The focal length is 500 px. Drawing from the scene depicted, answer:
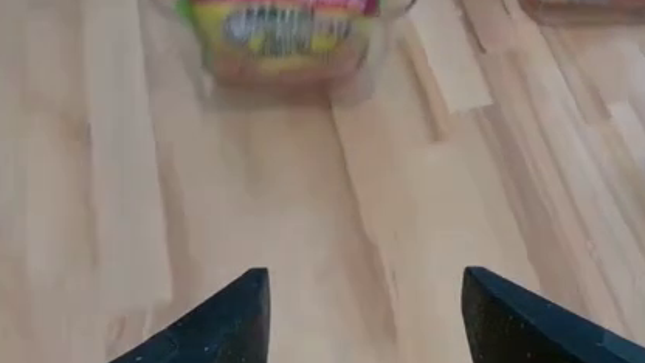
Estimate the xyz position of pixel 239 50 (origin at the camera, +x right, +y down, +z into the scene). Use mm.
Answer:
(-58, -91, 354)

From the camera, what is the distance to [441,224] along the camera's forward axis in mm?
368

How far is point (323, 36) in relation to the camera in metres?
0.348

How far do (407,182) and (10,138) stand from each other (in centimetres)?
29.9

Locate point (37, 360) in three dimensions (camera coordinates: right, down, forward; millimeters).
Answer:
(-179, 113, 309)

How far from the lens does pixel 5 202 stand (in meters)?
0.352

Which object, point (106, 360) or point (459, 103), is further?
point (459, 103)

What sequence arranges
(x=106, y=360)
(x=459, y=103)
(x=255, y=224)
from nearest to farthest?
(x=106, y=360), (x=255, y=224), (x=459, y=103)

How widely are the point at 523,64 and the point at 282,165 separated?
0.759 feet

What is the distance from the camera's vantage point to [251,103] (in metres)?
0.402

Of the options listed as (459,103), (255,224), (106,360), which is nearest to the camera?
(106,360)

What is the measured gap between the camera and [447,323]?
337 mm

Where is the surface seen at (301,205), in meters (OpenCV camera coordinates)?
(-0.015, 0.018, 0.367)

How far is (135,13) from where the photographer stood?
1.419 ft

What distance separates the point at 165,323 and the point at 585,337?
298 millimetres

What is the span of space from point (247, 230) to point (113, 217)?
0.094 meters

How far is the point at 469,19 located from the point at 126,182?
0.325 metres

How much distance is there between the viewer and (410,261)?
0.354 m

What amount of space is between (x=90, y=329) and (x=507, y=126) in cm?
34.4

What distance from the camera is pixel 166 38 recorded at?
42.4cm

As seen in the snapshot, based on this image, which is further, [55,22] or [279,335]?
[55,22]

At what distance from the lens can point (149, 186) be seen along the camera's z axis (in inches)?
14.37

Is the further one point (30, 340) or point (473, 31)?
point (473, 31)
